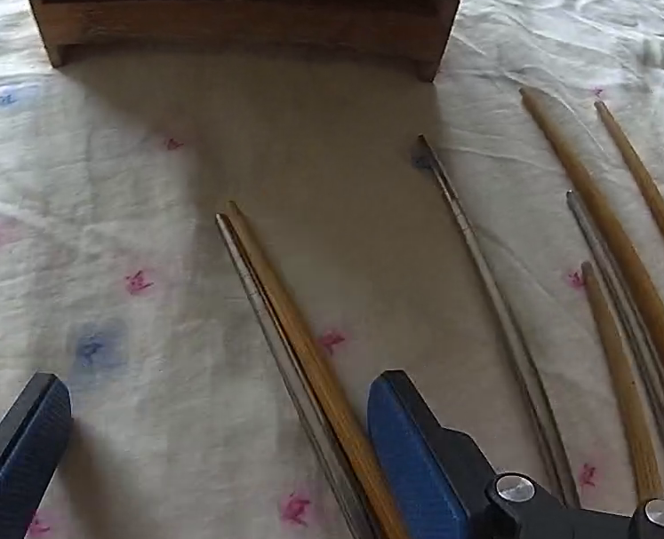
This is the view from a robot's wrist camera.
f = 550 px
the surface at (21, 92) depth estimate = 15.5cm
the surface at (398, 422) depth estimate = 10.1cm
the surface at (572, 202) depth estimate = 16.6cm
